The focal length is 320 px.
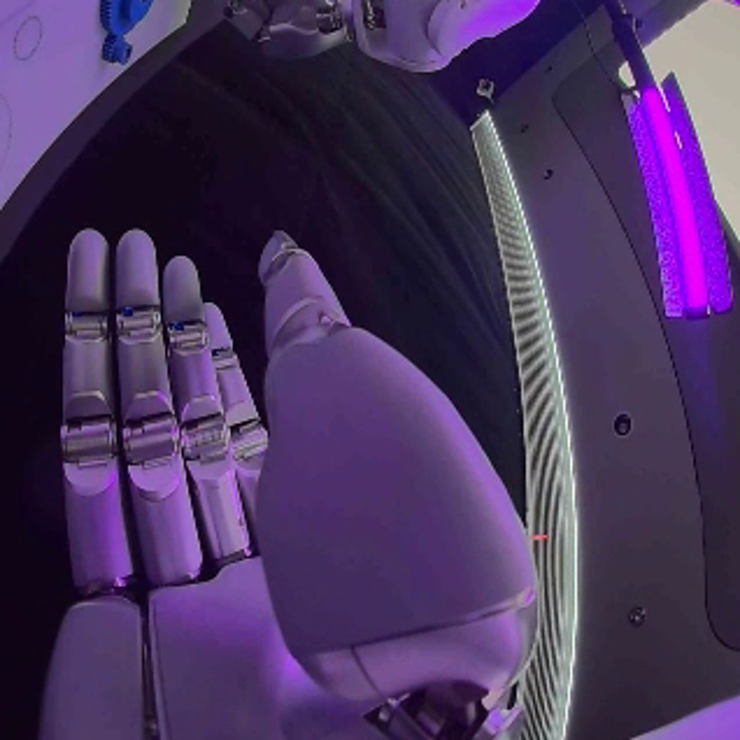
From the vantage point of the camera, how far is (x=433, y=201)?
1.381 metres

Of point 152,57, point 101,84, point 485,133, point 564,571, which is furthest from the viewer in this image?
point 485,133

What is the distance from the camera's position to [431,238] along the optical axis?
1.249m

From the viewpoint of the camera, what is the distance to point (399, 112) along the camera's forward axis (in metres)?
1.460

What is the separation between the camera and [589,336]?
136.7cm

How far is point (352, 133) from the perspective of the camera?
1.057 m

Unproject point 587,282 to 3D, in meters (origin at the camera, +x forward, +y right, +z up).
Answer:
(1.439, 1.144, 0.350)

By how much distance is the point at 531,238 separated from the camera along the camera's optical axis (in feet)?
5.950

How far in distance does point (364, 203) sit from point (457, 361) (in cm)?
54.6

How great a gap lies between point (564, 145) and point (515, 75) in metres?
1.052

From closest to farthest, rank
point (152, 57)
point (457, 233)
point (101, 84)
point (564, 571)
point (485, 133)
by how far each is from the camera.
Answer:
point (101, 84)
point (152, 57)
point (564, 571)
point (457, 233)
point (485, 133)

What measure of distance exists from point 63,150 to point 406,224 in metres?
1.083

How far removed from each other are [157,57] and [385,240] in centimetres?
81.3

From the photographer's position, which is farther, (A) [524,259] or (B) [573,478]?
(A) [524,259]

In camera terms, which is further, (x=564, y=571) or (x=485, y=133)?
(x=485, y=133)

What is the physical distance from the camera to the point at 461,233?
1.503 metres

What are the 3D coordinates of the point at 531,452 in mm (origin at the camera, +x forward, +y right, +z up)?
(1326, 734, -290)

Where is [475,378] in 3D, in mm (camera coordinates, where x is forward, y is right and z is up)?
(1206, 413, -26)

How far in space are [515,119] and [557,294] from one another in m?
1.462

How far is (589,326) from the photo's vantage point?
137.9 centimetres

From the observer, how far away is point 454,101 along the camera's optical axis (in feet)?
8.347

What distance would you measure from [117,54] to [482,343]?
1361 millimetres

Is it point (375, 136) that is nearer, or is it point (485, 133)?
point (375, 136)
